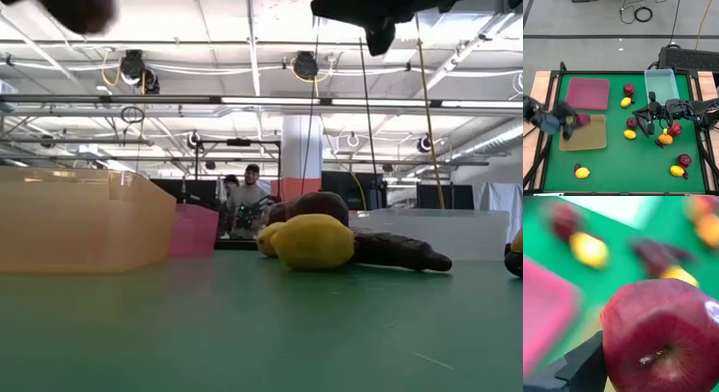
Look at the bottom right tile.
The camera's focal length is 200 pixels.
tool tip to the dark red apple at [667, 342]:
32 mm.
